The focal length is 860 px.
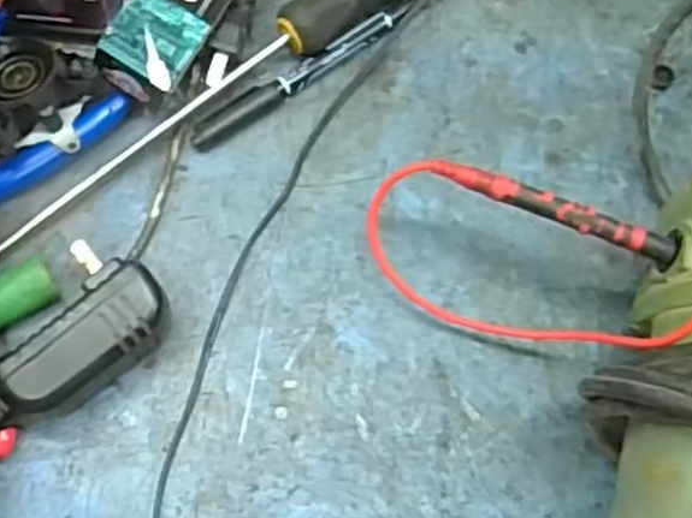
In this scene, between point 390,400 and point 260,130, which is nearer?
point 390,400

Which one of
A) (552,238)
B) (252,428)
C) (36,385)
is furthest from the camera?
(552,238)

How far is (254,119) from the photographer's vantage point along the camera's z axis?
398 mm

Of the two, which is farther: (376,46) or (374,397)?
(376,46)

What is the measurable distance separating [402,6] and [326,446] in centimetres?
21.0

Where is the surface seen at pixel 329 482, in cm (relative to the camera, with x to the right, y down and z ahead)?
(-0.7, 9.1, 34.8)

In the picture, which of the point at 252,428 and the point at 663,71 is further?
the point at 663,71

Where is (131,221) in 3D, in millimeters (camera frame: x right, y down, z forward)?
(-95, -17, 378)

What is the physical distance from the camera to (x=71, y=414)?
0.349m

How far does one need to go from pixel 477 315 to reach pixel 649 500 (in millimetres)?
112

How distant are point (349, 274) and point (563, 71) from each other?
0.146 meters

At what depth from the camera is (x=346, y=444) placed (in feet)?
1.161

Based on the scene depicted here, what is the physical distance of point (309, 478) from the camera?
0.348 m

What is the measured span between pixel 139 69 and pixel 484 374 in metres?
0.195

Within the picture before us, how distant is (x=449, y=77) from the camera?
0.411 meters

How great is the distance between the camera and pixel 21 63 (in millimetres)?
363

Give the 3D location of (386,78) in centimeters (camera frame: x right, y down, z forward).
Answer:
(1.9, -8.6, 40.9)

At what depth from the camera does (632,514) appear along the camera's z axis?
0.292 m

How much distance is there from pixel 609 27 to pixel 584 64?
0.026m

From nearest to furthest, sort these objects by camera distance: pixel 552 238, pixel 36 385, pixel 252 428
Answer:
pixel 36 385, pixel 252 428, pixel 552 238

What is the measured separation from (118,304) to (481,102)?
0.195 meters

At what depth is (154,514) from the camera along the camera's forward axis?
339mm

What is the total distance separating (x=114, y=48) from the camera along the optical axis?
1.164 feet
